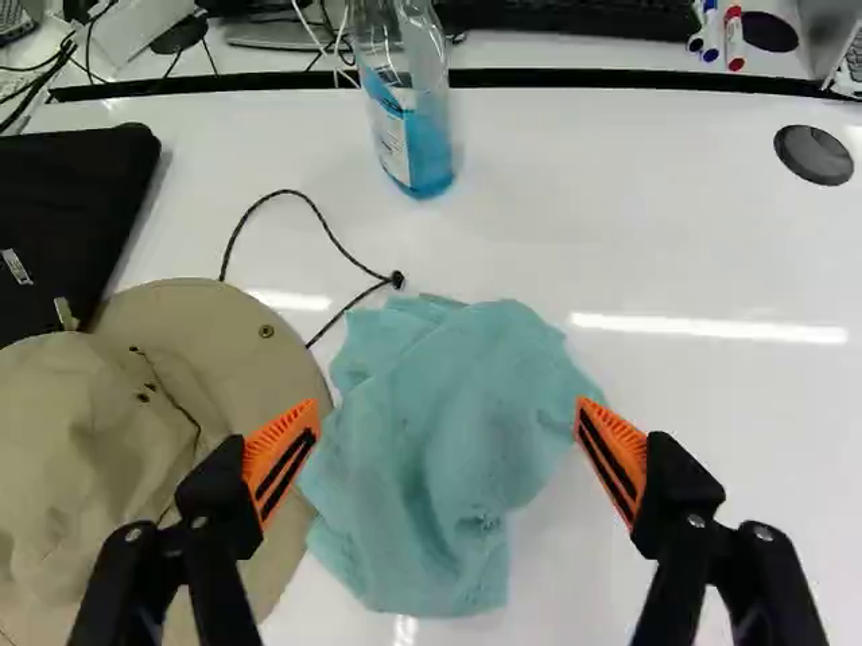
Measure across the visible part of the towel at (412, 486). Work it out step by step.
Real size ~ 23.3 cm
Edge pixels: (357, 597), (504, 301)
Apparent size = sqrt((504 - 357)**2 + (597 - 301)**2) = 330 px
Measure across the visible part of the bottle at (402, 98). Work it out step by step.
Real size ~ 6.6 cm
Edge pixels: (367, 101), (449, 95)
Apparent size = sqrt((449 - 367)**2 + (101 - 95)**2) = 82 px
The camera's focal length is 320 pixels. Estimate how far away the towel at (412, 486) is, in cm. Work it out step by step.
Depth = focal length * real size / apparent size = 320 * 23.3 / 330 = 22.6 cm
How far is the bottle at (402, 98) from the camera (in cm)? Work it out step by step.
Depth = focal length * real size / apparent size = 320 * 6.6 / 82 = 25.8 cm
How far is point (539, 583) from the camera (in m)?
0.221
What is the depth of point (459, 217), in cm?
32.8
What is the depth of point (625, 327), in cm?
28.5
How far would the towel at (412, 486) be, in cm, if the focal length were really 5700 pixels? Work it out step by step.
Depth = focal length * real size / apparent size = 5700 * 23.3 / 330 = 402.5 cm
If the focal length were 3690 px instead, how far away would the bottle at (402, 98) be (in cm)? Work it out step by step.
Depth = focal length * real size / apparent size = 3690 * 6.6 / 82 = 297.0 cm
